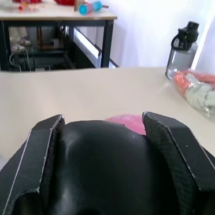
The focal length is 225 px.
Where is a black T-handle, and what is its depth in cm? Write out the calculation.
Pixel: (113, 189)
Edges: (52, 184), (173, 184)
Size in the image = 173 - 52 = 121 px
Actual size ≈ 3.7 cm
Distance from the camera = focal length · actual size / size in the image = 225 · 3.7 / 121 = 6.9 cm
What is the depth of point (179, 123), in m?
0.078
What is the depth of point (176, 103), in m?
0.693
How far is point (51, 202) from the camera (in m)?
0.065
